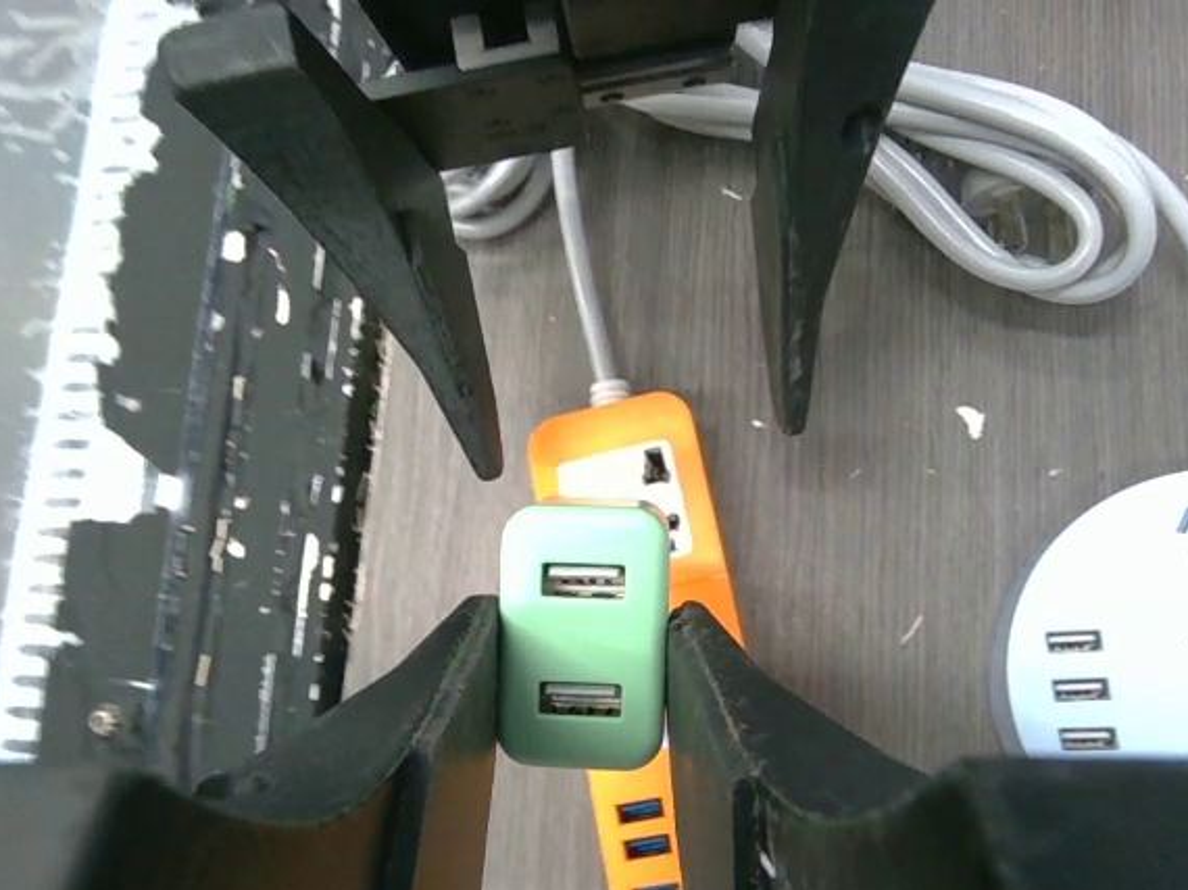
**Question:** Applying a synthetic depth-of-field filter focused right near the lens, which would lose less detail, the orange power strip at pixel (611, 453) or the green USB plug?
**Answer:** the green USB plug

**Question:** Suppose we store range-from-camera for the green USB plug and the orange power strip. Which gets the maximum of the two ranges, the orange power strip or the green USB plug?
**Answer:** the orange power strip

